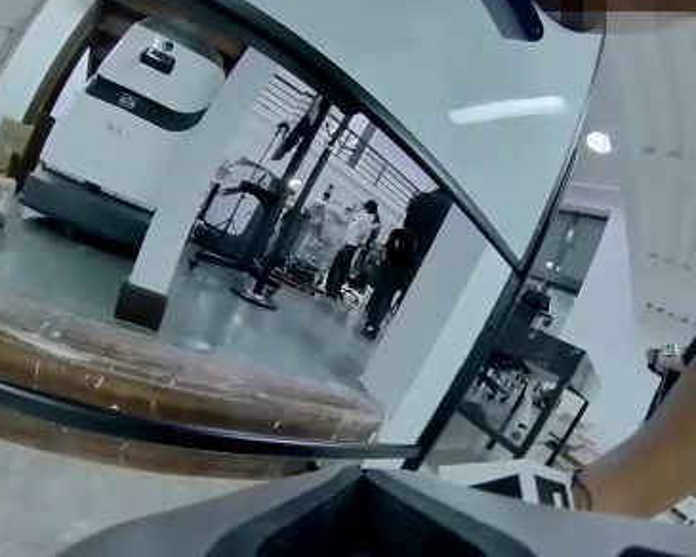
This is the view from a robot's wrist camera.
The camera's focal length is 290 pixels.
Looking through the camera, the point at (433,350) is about 87.3 centimeters away.
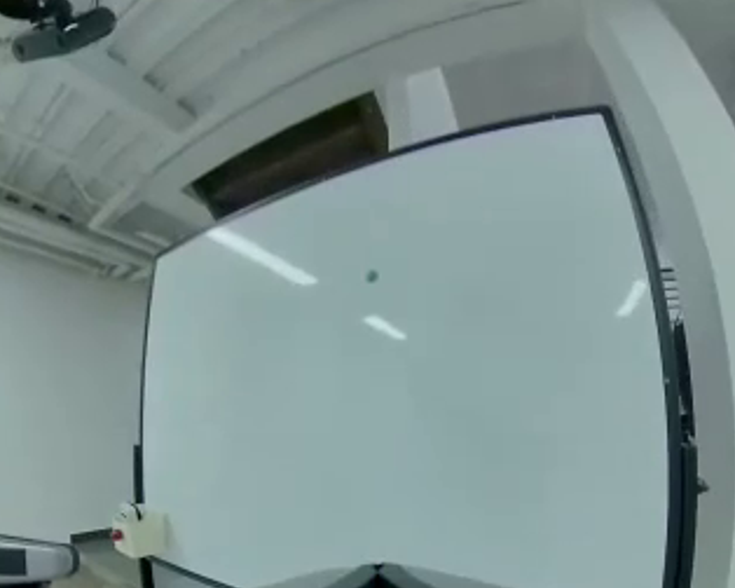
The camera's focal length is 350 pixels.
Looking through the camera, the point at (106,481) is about 219.6 centimeters away.
